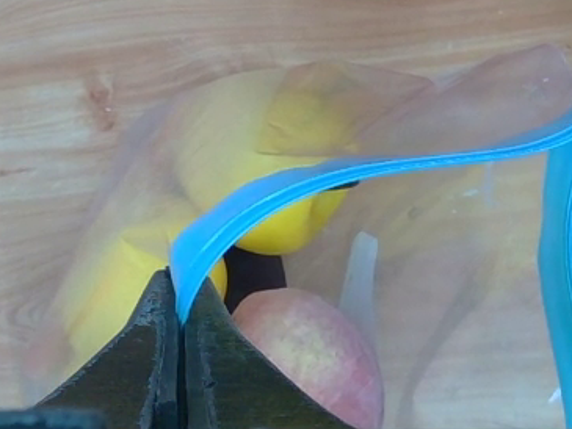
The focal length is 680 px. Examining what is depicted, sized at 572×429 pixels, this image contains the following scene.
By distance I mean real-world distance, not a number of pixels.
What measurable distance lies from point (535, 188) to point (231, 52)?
0.599ft

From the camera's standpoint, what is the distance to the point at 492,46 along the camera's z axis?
39.7 cm

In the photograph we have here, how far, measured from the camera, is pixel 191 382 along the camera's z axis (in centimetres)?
9.1

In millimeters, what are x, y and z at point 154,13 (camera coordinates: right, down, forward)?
(-77, -116, 384)

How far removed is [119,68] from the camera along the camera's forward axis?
0.378m

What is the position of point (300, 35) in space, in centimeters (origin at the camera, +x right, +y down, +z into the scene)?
(0.7, -10.2, 38.9)

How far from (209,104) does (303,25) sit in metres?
0.072

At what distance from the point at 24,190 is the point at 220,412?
1.052 ft

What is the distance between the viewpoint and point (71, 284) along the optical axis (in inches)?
13.85

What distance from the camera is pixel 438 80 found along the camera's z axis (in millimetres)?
391

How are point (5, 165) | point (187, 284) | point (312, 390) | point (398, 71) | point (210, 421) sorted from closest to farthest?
point (210, 421)
point (187, 284)
point (312, 390)
point (5, 165)
point (398, 71)

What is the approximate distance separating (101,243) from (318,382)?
0.170 m

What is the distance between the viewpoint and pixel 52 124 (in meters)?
0.371

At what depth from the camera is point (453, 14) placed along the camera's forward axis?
39.7cm

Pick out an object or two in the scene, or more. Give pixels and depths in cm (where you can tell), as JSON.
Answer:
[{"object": "zip-top bag", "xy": [453, 298], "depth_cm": 37.7}, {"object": "yellow round fruit", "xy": [249, 140]}, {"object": "teal zipper", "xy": [390, 162]}]

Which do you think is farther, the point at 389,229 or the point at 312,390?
the point at 389,229

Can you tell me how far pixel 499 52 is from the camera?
39.7 cm

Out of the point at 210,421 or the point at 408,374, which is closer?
the point at 210,421
